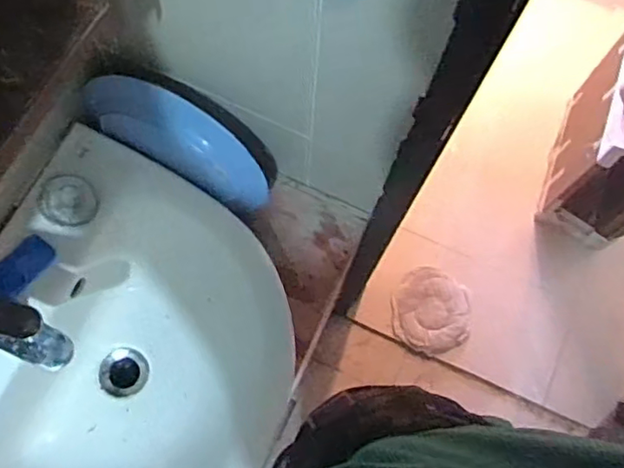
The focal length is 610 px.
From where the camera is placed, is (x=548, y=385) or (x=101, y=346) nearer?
(x=101, y=346)

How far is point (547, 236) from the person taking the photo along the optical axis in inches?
56.71

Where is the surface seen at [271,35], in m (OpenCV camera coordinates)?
(-0.038, -0.183, 0.557)

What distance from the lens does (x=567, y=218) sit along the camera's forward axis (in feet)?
4.63

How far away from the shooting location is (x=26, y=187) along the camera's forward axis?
0.70m

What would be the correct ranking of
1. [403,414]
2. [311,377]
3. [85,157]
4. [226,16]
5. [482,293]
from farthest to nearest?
1. [482,293]
2. [311,377]
3. [85,157]
4. [403,414]
5. [226,16]

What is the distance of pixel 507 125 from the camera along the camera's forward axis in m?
1.75

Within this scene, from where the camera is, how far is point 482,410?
1.30 m

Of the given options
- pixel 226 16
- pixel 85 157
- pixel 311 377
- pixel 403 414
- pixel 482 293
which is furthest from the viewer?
pixel 482 293

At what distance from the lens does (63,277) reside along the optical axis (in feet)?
2.31

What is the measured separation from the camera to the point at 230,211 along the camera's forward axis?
28.96 inches

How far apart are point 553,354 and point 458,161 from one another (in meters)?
0.62

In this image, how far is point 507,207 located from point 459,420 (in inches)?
46.11

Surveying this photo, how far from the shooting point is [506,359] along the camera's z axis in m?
1.41

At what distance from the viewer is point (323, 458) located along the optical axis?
0.62 m

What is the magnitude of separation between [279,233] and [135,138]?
0.22m

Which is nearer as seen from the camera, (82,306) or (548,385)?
(82,306)

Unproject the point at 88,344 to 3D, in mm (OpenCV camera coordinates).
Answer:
(-284, 139, 770)

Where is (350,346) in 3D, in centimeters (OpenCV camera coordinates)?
(8.8, 25.9, 140.2)

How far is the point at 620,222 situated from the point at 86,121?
1.09m

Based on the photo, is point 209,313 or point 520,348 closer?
point 209,313

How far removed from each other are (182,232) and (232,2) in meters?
0.32

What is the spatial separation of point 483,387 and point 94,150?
3.242ft
